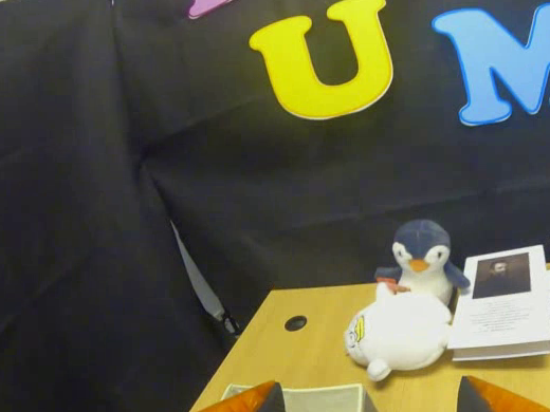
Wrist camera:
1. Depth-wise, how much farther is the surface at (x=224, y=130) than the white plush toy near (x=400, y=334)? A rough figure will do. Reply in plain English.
Relative to the white plush toy near (x=400, y=334), the surface at (x=224, y=130) is further back by 50 centimetres.
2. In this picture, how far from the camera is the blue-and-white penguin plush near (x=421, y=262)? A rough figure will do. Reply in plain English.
The estimated depth of the blue-and-white penguin plush near (x=421, y=262) from the camera is 56 centimetres.
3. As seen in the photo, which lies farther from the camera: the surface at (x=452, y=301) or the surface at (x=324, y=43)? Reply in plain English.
In terms of distance to the camera, between the surface at (x=452, y=301) and the surface at (x=324, y=43) the larger belongs to the surface at (x=324, y=43).
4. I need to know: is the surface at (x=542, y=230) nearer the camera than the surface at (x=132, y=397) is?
yes
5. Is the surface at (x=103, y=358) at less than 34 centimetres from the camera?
no
